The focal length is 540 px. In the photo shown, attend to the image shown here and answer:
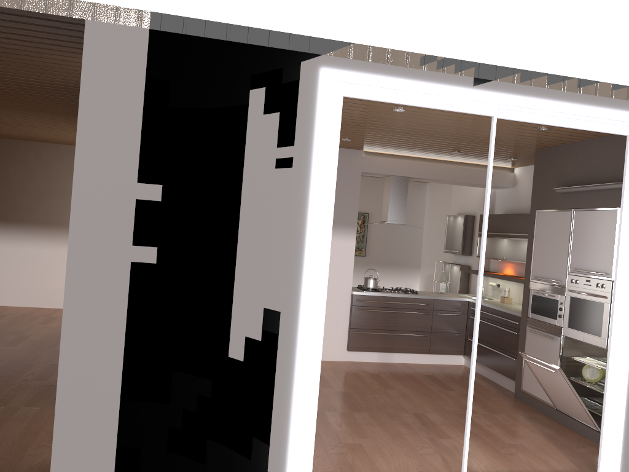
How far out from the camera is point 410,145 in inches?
248

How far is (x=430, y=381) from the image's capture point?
249 inches

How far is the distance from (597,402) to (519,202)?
287 centimetres

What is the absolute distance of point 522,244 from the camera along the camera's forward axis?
6.54 metres

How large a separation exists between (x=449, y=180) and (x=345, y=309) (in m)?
2.17

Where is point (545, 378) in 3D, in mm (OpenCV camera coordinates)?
(2129, 1313, 5029)

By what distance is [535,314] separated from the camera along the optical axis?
5695 millimetres

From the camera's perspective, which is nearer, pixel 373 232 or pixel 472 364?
pixel 472 364

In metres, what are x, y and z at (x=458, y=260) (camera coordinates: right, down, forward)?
(2.24, 0.39, 8.46)

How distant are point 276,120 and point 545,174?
11.9 ft

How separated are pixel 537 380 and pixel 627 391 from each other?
72.8 inches

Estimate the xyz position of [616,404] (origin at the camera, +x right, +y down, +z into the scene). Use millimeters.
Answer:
(2113, 1180, 3813)

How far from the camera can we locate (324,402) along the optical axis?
523 centimetres

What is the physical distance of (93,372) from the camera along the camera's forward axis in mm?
3082

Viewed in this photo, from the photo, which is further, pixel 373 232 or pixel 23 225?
pixel 373 232

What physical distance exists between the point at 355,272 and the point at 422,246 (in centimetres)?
138

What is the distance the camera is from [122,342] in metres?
3.11

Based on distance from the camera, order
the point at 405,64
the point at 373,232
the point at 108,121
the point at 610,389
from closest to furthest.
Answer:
the point at 108,121 → the point at 405,64 → the point at 610,389 → the point at 373,232

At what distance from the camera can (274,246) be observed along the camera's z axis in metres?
3.27

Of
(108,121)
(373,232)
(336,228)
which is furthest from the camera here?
(373,232)

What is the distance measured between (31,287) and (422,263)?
679cm

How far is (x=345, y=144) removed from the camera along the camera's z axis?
660 cm

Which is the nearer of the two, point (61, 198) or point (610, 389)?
point (610, 389)
